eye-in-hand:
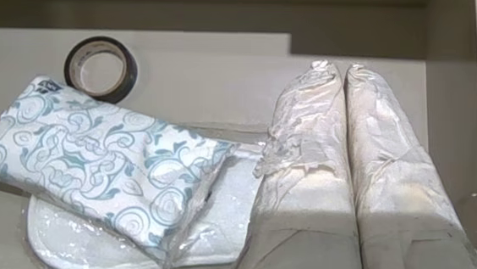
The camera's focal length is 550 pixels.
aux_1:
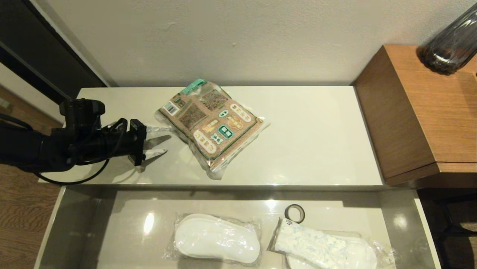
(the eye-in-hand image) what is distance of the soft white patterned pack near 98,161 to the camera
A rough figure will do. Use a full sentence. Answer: The soft white patterned pack near 98,161 is at a depth of 431 mm.
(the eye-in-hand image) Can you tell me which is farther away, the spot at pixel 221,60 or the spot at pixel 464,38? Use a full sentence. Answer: Depth comparison of the spot at pixel 221,60 and the spot at pixel 464,38: the farther is the spot at pixel 221,60.
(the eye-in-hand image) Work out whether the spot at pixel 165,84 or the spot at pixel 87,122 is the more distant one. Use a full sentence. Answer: Of the spot at pixel 165,84 and the spot at pixel 87,122, the one with the larger depth is the spot at pixel 165,84.
